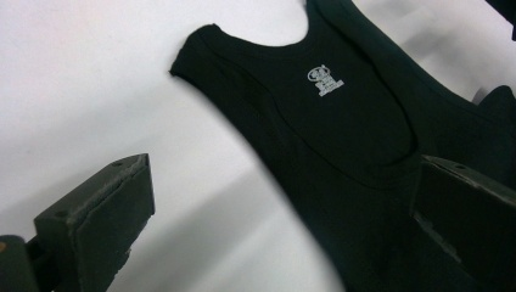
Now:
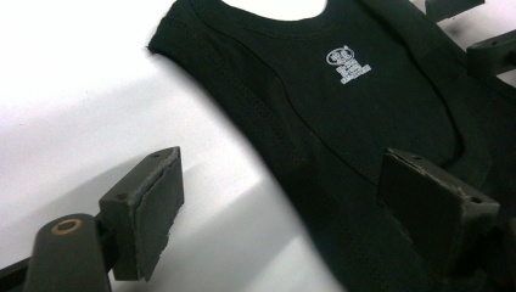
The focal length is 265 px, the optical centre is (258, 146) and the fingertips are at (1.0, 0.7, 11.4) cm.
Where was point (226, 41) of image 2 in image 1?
[229, 66]
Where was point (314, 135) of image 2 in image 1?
[298, 137]
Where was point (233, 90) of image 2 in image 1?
[235, 103]
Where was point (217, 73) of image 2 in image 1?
[223, 91]
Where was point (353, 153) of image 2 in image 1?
[328, 150]
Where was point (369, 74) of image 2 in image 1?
[342, 88]
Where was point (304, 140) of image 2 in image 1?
[291, 140]
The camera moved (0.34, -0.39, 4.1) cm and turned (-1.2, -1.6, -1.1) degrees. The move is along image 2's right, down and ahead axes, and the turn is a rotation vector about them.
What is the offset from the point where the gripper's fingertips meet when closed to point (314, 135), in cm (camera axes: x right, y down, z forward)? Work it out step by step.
In image 1: (298, 137)
Lens distortion: small
Without the rotation = (298, 137) rotated by (1.2, 1.6, 1.1) degrees = (306, 132)
Shift in x = 306 - 314 = -8 px, too small to triangulate
Depth ≈ 13.6 cm
Right of the camera = (x - centre x) * depth / focal length = (314 - 258) * 13.6 / 265 = 2.9 cm
Down from the camera = (y - centre y) * depth / focal length = (135 - 146) * 13.6 / 265 = -0.6 cm
From the fingertips = (right, down, depth) - fingertips = (2.9, -0.6, 13.6) - (1.0, 0.7, 11.4) = (1.9, -1.3, 2.2) cm
If I closed now, would that point be between the fingertips? no
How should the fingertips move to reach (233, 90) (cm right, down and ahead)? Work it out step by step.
In image 1: (235, 103)
Lens distortion: small, but the shift is too small to rely on once the turn is undone
Depth ≈ 13.1 cm
Right of the camera = (x - centre x) * depth / focal length = (233 - 258) * 13.1 / 265 = -1.2 cm
Down from the camera = (y - centre y) * depth / focal length = (90 - 146) * 13.1 / 265 = -2.8 cm
From the fingertips = (right, down, depth) - fingertips = (-1.2, -2.8, 13.1) - (1.0, 0.7, 11.4) = (-2.2, -3.5, 1.7) cm
If I closed now, would that point be between the fingertips? no
